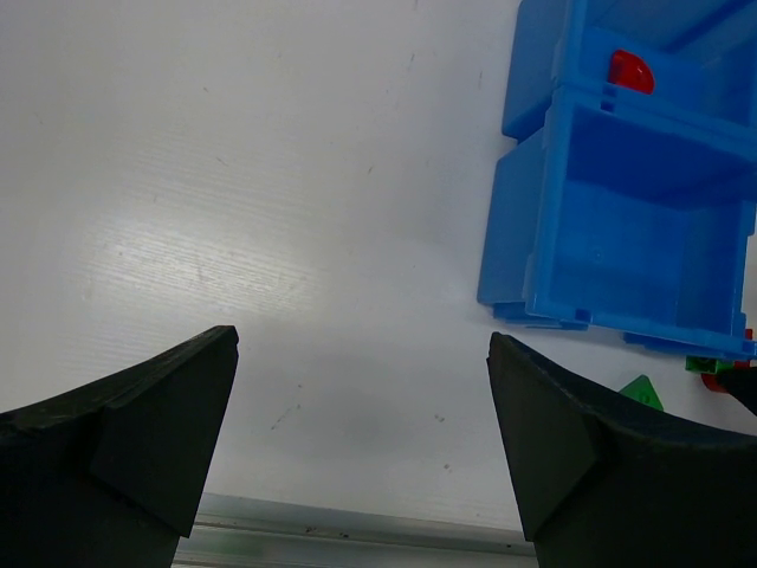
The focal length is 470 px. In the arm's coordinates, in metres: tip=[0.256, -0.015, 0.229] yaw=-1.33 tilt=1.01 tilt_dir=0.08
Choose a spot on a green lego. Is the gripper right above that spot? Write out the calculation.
Green lego: at (640, 389)
Going straight down, the gripper lands at: (302, 337)
Offset right in the image ≈ 0.301 m
Offset up in the image ≈ -0.046 m
Image right, in the arm's axes = (cos(yaw), sin(yaw)) = (cos(-1.33), sin(-1.33)) = (0.238, -0.971)
Image up, in the arm's axes = (-sin(yaw), cos(yaw)) = (0.971, 0.238)
Move = offset right × image right + offset up × image up = 0.301 × (0.238, -0.971) + (-0.046) × (0.971, 0.238) = (0.027, -0.303) m
Goal = tip + move = (0.256, -0.015) + (0.027, -0.303) = (0.283, -0.318) m
Distance to move = √(0.027² + (-0.303)²) = 0.304 m
Lined up (within 0.02 m)? 0.304 ≥ 0.02, so no
